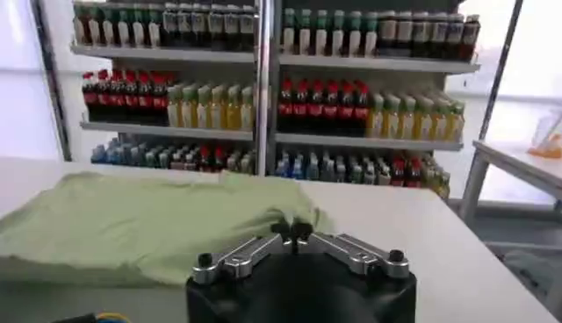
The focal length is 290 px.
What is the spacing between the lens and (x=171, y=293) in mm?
359

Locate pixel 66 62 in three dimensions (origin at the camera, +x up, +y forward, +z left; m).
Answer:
(0.723, 1.992, 1.513)

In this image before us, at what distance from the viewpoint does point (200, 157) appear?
150.0cm

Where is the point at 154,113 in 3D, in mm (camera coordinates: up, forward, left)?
(265, 1434, 642)

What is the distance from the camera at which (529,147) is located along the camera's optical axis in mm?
1129

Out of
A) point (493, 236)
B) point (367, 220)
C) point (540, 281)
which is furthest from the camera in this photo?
point (493, 236)

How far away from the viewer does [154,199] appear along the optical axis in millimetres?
580

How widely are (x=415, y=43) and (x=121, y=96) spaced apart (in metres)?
1.394

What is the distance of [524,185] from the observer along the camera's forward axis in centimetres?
209.4

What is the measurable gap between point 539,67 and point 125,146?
251.0 centimetres

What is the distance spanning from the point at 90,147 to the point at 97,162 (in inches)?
33.76

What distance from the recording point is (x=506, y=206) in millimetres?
2142

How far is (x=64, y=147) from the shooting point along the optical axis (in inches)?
84.80

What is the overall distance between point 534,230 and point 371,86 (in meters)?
1.627

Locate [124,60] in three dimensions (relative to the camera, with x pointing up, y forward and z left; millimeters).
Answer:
(615, 1659, 923)

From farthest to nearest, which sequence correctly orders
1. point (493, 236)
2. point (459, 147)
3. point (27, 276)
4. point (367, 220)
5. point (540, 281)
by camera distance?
point (493, 236), point (459, 147), point (540, 281), point (367, 220), point (27, 276)

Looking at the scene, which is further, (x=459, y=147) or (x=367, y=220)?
(x=459, y=147)

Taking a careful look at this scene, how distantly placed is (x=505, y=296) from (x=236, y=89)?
1269 millimetres

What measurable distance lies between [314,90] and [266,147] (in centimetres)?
34.7

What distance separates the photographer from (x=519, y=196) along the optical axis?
6.961 ft

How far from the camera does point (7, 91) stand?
6.816 ft

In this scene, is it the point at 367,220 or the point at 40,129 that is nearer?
the point at 367,220

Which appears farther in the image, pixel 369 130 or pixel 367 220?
pixel 369 130
